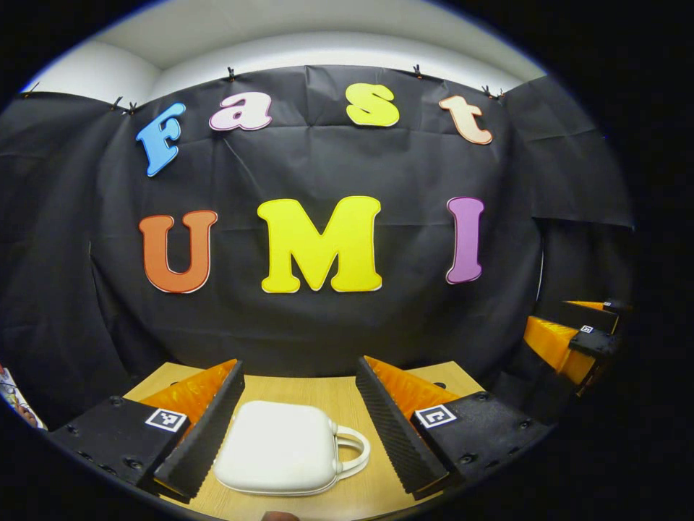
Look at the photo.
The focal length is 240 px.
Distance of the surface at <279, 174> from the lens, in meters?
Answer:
0.585m
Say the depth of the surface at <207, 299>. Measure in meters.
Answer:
0.574m
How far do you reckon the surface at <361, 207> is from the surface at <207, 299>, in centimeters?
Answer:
54.0cm
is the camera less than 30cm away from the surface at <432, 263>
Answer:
no
